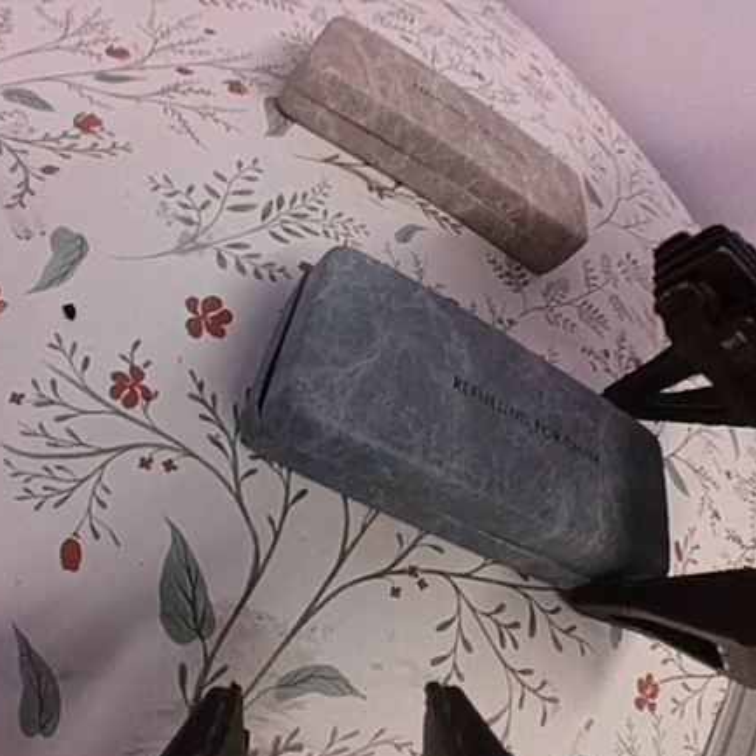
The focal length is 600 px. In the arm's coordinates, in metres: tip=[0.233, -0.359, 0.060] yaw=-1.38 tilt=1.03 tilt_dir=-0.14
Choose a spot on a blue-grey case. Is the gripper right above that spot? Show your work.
Blue-grey case: at (461, 419)
Spot straight below the gripper: (231, 708)
Error right in the image ≈ 0.051 m
Error up in the image ≈ 0.078 m
Image right, in the arm's axes = (cos(yaw), sin(yaw)) = (cos(-1.38), sin(-1.38)) = (0.190, -0.982)
Image up, in the arm's axes = (-sin(yaw), cos(yaw)) = (0.982, 0.190)
Move = error right · image right + error up · image up = 0.051 · (0.190, -0.982) + 0.078 · (0.982, 0.190) = (0.086, -0.035) m
Goal = tip + move = (0.233, -0.359) + (0.086, -0.035) = (0.319, -0.394) m
Distance to move = √(0.086² + (-0.035)²) = 0.093 m
Lined up (within 0.02 m)? 0.093 ≥ 0.02, so no
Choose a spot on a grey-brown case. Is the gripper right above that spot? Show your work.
Grey-brown case: at (435, 131)
Spot straight below the gripper: (231, 708)
Error right in the image ≈ 0.058 m
Error up in the image ≈ 0.219 m
Image right, in the arm's axes = (cos(yaw), sin(yaw)) = (cos(-1.38), sin(-1.38)) = (0.190, -0.982)
Image up, in the arm's axes = (-sin(yaw), cos(yaw)) = (0.982, 0.190)
Move = error right · image right + error up · image up = 0.058 · (0.190, -0.982) + 0.219 · (0.982, 0.190) = (0.226, -0.015) m
Goal = tip + move = (0.233, -0.359) + (0.226, -0.015) = (0.459, -0.374) m
Distance to move = √(0.226² + (-0.015)²) = 0.226 m
Lined up (within 0.02 m)? 0.226 ≥ 0.02, so no
